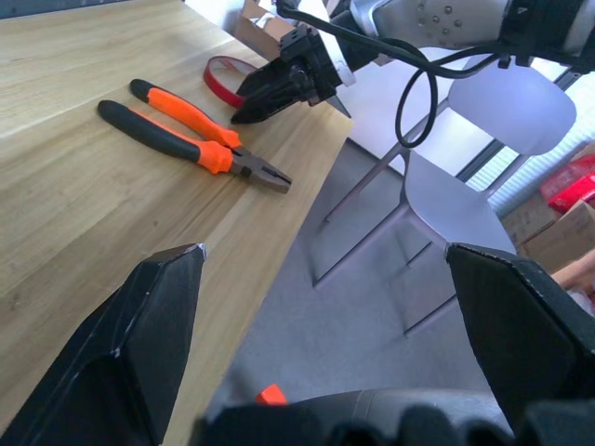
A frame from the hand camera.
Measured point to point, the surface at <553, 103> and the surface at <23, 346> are 113.8 cm apart.
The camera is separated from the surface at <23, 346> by 17.3 cm.
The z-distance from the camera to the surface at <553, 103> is 91.3 cm.
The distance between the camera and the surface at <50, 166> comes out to 23.6 cm.
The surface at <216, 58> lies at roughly 40.6 cm from the camera.
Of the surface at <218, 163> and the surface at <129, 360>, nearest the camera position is the surface at <129, 360>.
